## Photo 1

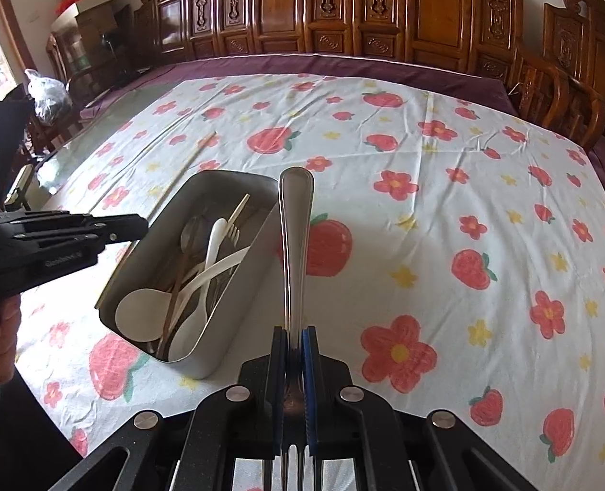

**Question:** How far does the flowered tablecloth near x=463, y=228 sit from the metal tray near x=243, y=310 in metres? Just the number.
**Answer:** 0.256

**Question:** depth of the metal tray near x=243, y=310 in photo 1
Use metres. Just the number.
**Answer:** 0.260

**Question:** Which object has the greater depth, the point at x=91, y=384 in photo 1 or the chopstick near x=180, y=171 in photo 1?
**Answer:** chopstick near x=180, y=171 in photo 1

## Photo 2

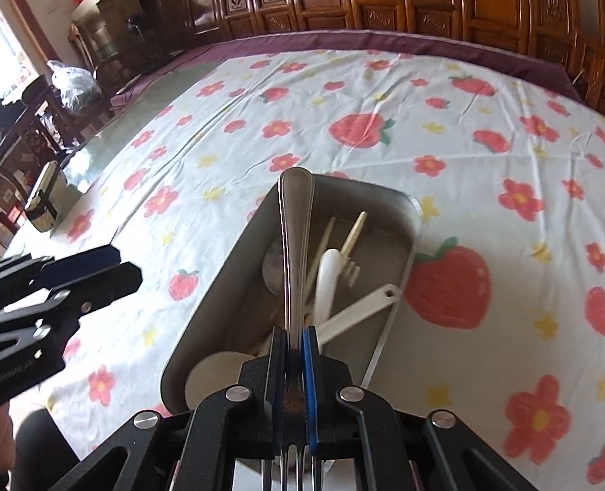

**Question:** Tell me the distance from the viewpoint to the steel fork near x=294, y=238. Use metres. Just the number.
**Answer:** 0.140

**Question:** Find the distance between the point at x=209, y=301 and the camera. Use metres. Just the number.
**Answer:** 0.196

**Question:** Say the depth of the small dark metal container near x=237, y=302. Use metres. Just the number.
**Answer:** 0.229

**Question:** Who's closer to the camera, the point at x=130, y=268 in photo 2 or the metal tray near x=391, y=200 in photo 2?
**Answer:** point at x=130, y=268 in photo 2

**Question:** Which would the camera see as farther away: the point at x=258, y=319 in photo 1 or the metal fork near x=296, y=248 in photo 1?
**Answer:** point at x=258, y=319 in photo 1

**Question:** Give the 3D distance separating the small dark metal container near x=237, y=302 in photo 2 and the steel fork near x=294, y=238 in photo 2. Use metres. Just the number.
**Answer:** 0.112

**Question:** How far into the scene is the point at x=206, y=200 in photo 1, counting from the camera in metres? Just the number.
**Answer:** 0.347

